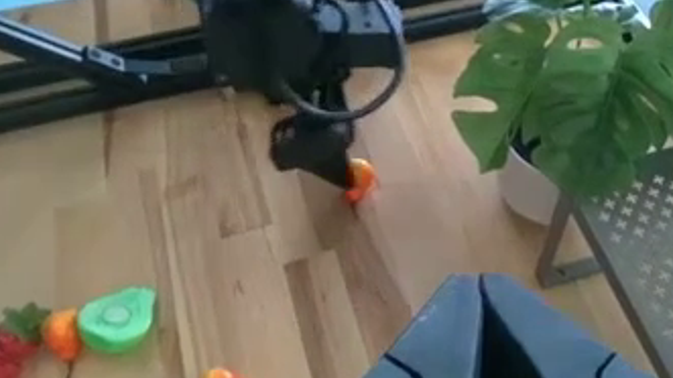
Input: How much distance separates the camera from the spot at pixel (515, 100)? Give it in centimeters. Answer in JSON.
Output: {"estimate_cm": 40.7}
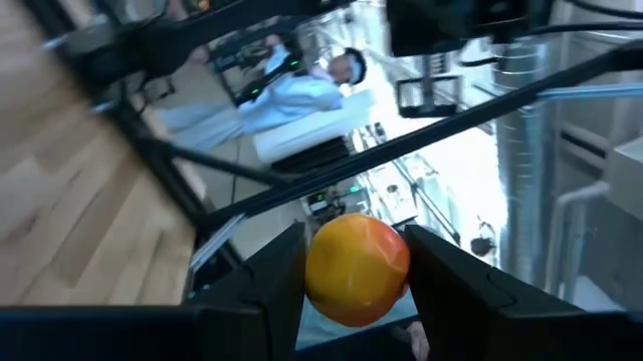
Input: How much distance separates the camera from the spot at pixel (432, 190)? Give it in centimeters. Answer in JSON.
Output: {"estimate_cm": 422.0}
